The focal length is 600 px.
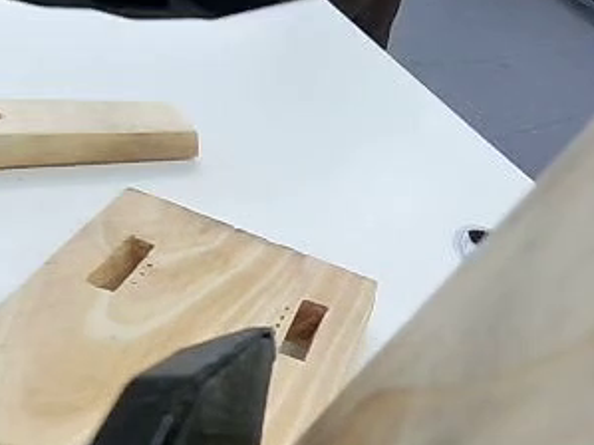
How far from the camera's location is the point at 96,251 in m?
0.28

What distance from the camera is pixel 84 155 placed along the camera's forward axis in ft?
1.08

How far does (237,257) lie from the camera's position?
0.953 ft

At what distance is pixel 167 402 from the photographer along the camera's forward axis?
2.79 inches

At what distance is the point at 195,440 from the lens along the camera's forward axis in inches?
2.74

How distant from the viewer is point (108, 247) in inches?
11.14

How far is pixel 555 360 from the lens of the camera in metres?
0.06

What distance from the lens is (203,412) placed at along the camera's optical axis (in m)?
0.07

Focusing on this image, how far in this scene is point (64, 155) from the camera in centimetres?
32.7

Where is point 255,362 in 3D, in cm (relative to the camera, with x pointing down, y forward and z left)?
(2.0, 8.7, 0.6)

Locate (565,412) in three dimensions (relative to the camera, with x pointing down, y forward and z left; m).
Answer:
(0.018, 0.052, -0.025)

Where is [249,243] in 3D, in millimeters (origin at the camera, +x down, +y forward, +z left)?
(10, 300, 22)
